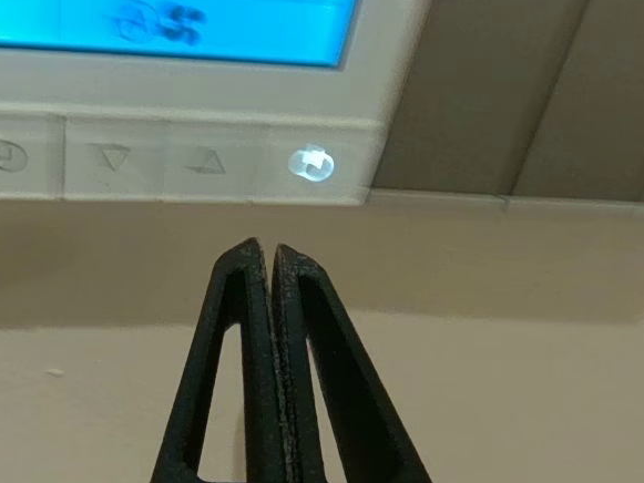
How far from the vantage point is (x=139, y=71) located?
11.0 centimetres

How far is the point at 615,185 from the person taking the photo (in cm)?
15.5

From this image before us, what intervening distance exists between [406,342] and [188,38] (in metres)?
0.106

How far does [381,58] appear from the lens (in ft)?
0.400

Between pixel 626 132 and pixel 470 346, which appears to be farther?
pixel 470 346

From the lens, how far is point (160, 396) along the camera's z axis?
0.571ft

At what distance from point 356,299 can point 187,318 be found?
0.133 feet

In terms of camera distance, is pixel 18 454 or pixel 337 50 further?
pixel 18 454

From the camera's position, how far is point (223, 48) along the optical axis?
112 mm

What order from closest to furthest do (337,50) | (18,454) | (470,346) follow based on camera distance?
(337,50) < (18,454) < (470,346)

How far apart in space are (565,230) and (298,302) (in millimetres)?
92

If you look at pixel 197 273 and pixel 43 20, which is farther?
pixel 197 273

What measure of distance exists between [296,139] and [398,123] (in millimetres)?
19

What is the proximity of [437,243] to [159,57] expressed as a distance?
0.085 metres

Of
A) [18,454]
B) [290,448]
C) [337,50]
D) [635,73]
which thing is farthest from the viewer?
[18,454]

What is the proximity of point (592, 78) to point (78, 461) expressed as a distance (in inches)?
5.77

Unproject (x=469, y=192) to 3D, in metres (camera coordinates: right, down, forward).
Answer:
(0.027, -0.009, 0.144)

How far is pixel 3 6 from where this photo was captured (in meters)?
0.098

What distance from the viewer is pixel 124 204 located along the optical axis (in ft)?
0.455

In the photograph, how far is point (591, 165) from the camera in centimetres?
15.0

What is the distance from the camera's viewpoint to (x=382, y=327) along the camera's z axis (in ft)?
0.600

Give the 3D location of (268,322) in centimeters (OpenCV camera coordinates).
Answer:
(-0.8, 1.3, 11.0)

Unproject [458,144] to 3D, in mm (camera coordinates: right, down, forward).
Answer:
(24, -17, 137)
